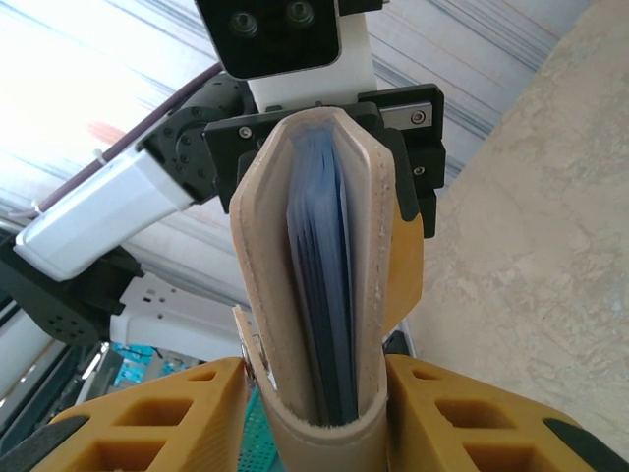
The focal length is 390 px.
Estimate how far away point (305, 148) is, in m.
0.095
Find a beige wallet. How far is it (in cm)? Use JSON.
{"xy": [355, 446], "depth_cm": 6.3}
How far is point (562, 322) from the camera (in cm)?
31.8
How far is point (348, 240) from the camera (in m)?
0.065
